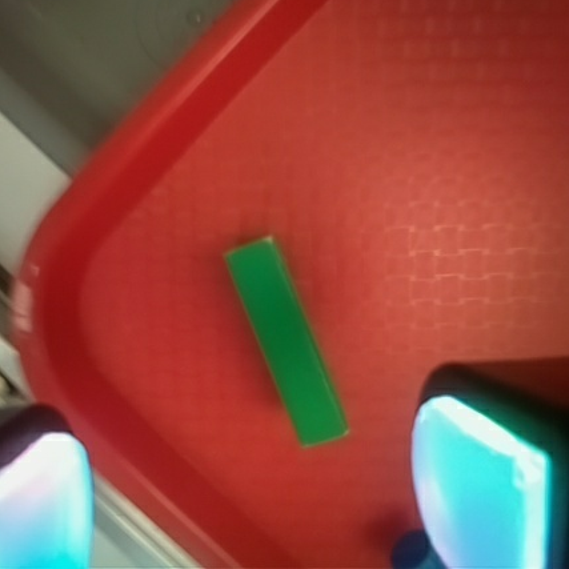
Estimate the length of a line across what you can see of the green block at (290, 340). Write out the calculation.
Physical span ≈ 1.6 cm
Edge pixels: (264, 352), (313, 332)
Span in the image = √((313 − 264)² + (352 − 332)²) = 53 px
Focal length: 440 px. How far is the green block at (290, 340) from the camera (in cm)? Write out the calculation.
Distance = focal length × physical span ÷ span in the image = 440 × 1.6 ÷ 53 = 13.3 cm
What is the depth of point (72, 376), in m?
0.16
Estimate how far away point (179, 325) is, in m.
0.16
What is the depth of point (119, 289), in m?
0.16
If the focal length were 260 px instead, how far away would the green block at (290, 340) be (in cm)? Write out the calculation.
Distance = focal length × physical span ÷ span in the image = 260 × 1.6 ÷ 53 = 7.8 cm
